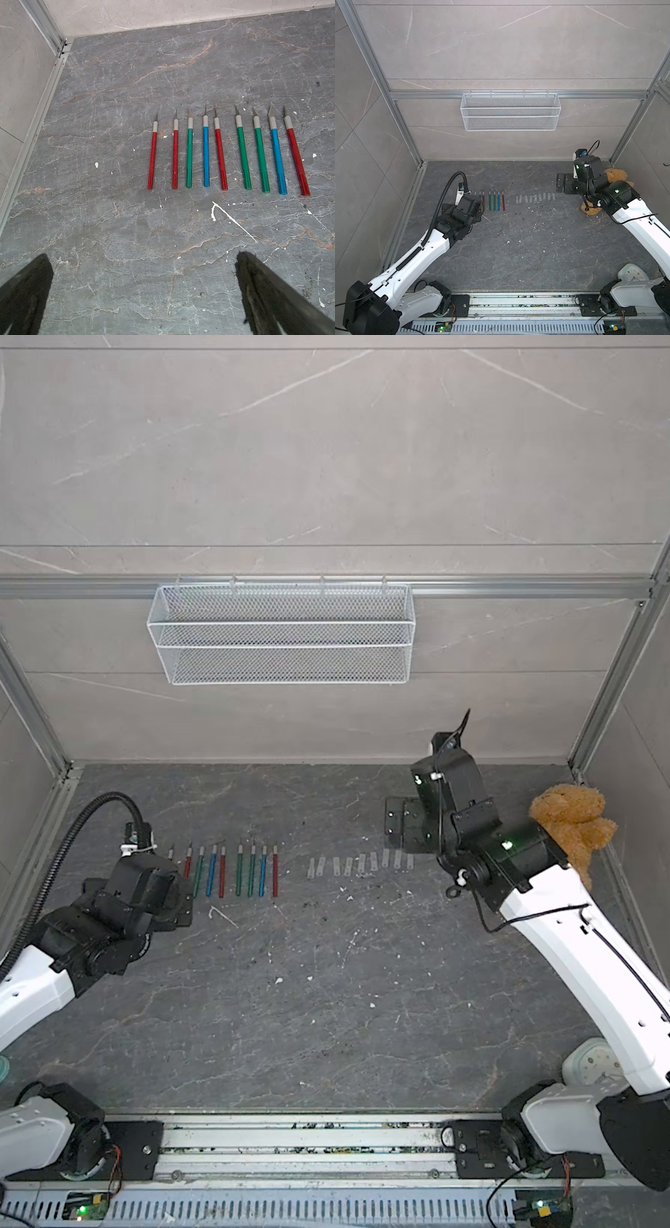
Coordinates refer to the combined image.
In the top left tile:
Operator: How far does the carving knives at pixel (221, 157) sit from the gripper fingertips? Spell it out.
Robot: Nine inches
